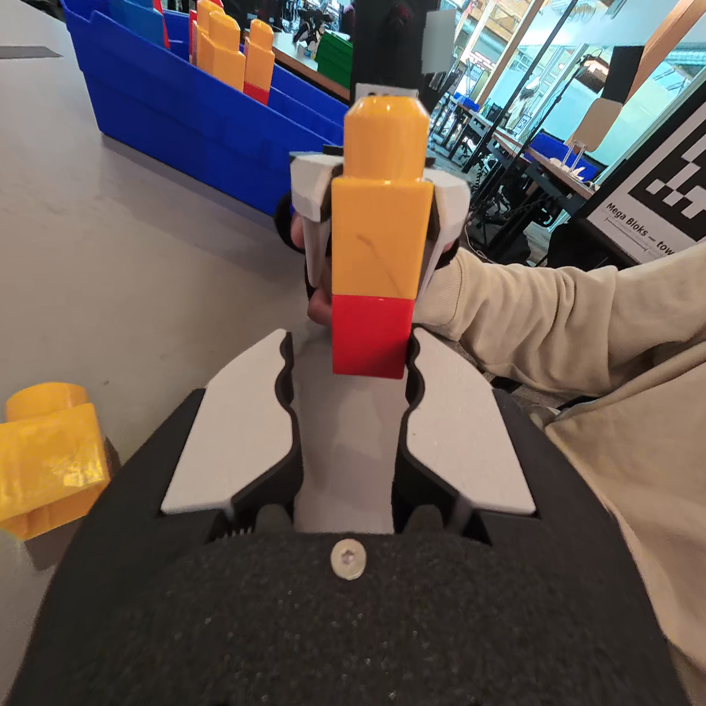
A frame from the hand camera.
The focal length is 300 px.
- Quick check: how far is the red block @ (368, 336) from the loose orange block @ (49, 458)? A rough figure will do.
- around 133 mm
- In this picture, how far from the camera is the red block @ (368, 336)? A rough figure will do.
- around 122 mm
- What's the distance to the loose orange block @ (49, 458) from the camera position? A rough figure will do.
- around 115 mm
